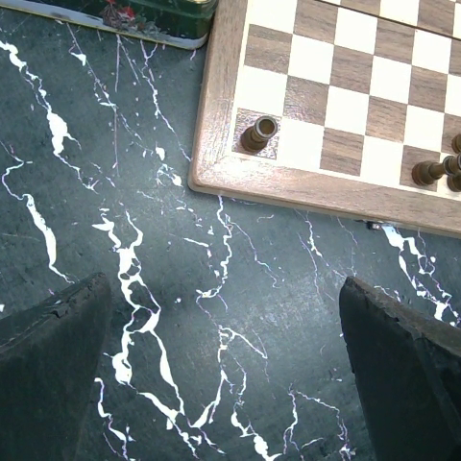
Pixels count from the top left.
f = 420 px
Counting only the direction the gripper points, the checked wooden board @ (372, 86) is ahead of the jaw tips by 7 inches.
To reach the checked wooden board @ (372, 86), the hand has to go right.
